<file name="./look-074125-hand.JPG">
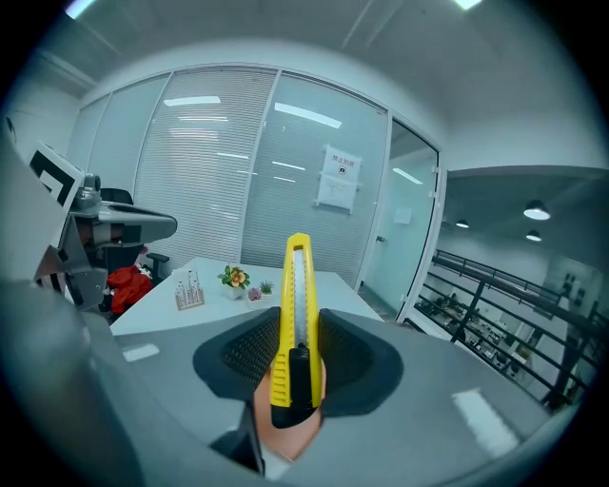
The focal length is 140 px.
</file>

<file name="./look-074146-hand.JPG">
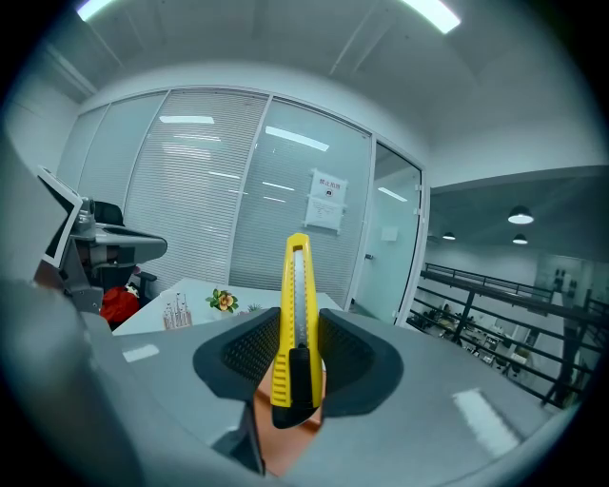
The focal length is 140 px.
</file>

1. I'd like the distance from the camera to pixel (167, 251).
88.8 cm
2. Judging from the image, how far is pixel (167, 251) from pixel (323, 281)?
129.3 cm
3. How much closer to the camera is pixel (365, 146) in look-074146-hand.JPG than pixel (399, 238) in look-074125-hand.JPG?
21.6 cm
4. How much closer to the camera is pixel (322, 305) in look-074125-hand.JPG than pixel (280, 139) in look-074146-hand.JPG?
43.4 cm
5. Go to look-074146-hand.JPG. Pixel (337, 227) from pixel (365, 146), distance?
89.9 cm
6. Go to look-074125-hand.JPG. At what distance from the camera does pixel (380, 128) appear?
102.7 cm
